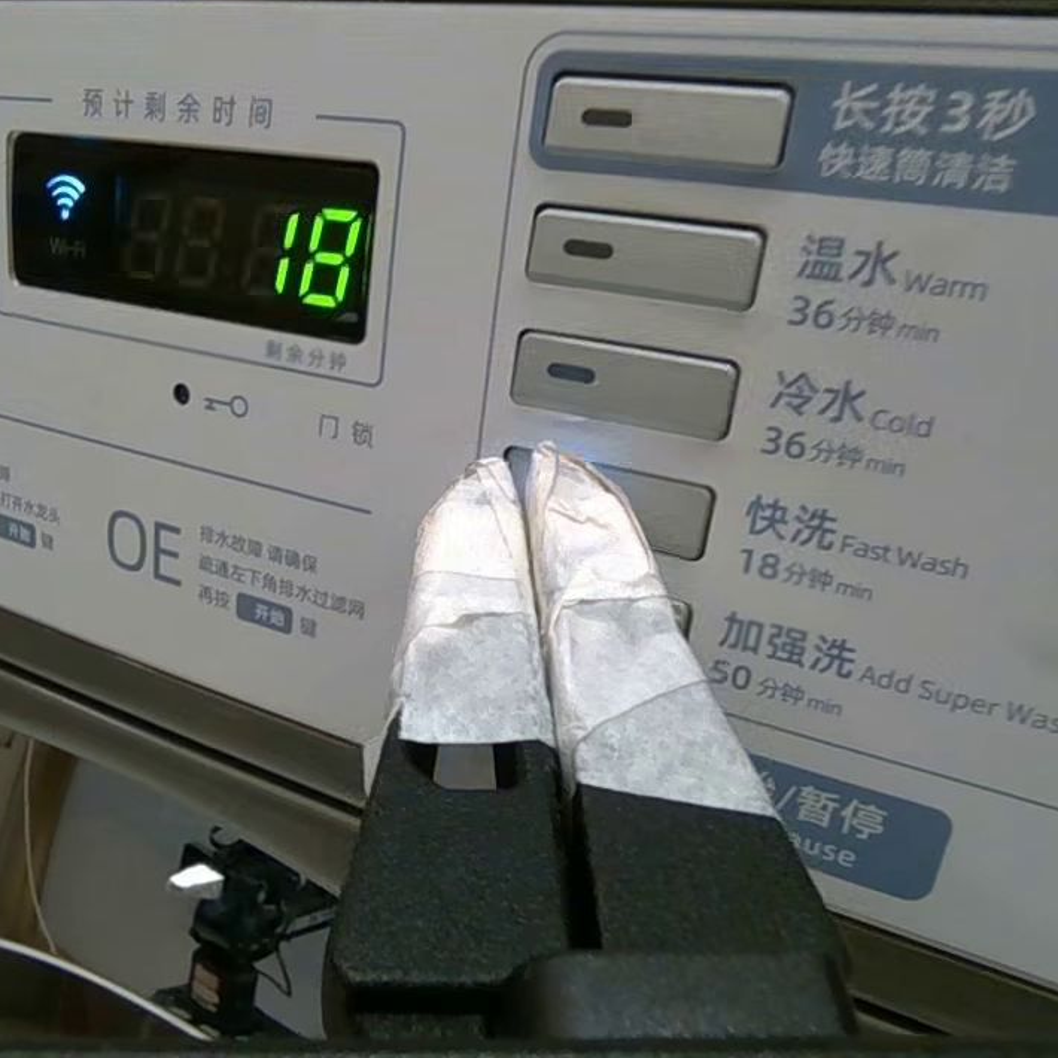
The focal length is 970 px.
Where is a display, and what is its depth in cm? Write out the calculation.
Pixel: (195, 236)
Edges: (180, 314), (197, 146)
Size in pixels = √((197 − 180)² + (314 − 146)²) = 169 px
Physical size ≈ 2.9 cm
Distance = focal length × physical size / size in pixels = 970 × 2.9 / 169 = 16.6 cm
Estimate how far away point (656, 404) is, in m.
0.143
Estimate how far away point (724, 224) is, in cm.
13.3
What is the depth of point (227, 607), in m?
0.179
